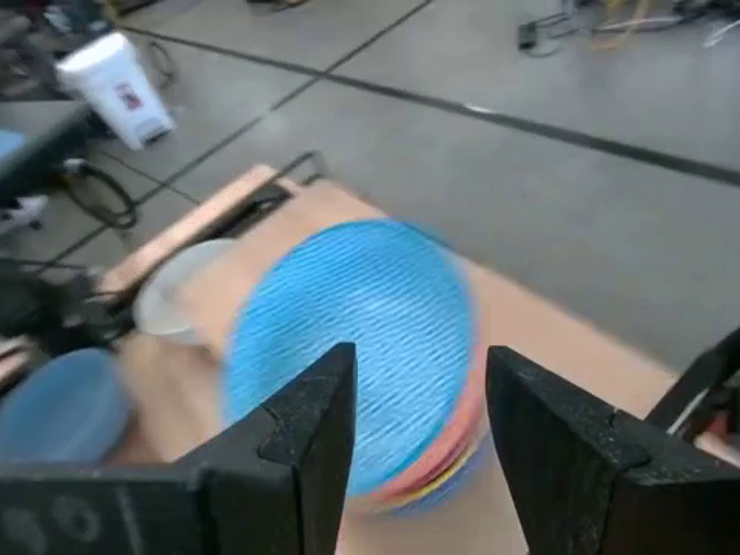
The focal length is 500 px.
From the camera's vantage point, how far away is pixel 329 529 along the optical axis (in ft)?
0.25

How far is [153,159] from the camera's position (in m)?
3.22

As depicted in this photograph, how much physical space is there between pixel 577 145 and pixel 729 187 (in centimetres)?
60.4

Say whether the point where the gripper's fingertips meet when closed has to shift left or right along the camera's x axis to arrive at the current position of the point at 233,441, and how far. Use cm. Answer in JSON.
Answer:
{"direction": "left", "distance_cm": 3.1}

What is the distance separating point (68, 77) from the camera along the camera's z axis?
2.96 m

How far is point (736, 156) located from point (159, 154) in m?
3.12

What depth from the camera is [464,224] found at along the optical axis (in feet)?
6.45

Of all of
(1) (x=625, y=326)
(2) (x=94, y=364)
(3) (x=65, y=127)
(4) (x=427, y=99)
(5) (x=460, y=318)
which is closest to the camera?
(5) (x=460, y=318)

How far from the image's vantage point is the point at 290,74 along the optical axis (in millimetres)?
3574

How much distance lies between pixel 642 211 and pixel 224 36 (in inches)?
161.60

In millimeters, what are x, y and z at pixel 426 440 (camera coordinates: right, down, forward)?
(20, 58, 177)

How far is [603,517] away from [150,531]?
2.03 inches

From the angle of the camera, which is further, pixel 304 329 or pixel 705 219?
pixel 705 219

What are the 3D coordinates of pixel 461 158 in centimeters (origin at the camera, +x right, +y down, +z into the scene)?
(42.7, -55.3, 228.2)

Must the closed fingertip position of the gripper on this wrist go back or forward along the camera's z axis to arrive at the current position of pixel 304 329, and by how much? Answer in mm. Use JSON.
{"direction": "forward", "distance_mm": 123}

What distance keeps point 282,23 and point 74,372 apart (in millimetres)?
4413

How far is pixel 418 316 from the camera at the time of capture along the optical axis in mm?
210

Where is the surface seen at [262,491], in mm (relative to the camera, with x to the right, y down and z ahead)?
(-10, 20, 47)

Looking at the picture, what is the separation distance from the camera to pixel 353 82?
3.20 meters

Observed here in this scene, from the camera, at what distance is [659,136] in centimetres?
199.2

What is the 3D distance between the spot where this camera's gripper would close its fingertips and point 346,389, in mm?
29

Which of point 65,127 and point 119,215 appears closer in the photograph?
point 65,127

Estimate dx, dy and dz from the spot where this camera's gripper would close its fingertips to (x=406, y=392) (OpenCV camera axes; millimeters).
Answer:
(1, 26, 83)

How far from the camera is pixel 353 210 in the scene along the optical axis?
48.3 centimetres

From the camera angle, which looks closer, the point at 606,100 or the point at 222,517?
the point at 222,517

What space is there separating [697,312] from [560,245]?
19.07 inches

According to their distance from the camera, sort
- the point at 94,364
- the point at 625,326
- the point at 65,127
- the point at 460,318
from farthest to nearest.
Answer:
the point at 625,326
the point at 65,127
the point at 94,364
the point at 460,318
